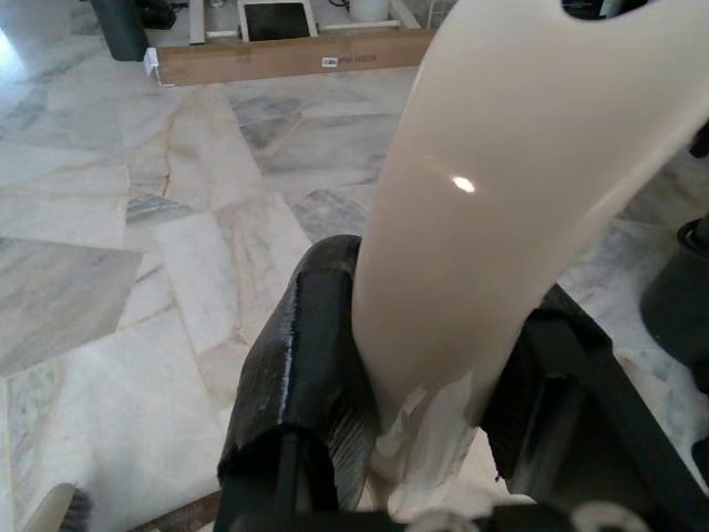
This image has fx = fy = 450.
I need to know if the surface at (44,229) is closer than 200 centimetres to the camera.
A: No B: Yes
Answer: B
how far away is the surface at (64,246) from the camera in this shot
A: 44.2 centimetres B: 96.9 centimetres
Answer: B
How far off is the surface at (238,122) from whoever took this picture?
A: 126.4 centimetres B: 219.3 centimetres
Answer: A
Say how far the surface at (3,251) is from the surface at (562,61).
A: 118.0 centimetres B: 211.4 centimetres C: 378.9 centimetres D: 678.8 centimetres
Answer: A
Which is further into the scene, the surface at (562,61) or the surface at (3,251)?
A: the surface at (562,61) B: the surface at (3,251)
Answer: B
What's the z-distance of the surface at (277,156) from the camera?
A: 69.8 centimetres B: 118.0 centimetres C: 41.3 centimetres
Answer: B
